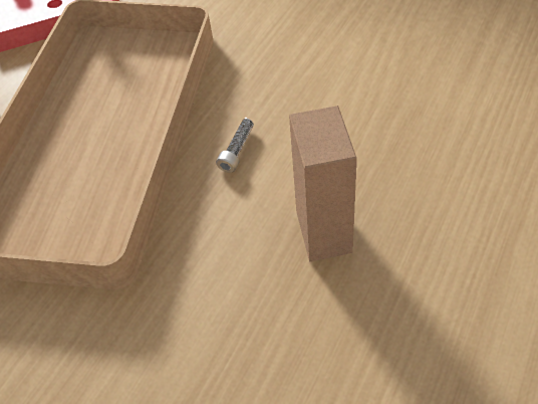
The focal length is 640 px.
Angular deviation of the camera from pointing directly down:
36 degrees
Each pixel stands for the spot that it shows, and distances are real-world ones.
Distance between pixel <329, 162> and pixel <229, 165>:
14 cm
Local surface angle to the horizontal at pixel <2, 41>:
90 degrees
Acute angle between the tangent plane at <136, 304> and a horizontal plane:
0 degrees
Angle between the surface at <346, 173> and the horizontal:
90 degrees
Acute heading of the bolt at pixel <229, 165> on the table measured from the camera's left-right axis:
70 degrees
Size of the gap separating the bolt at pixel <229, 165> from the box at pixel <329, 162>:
6 cm
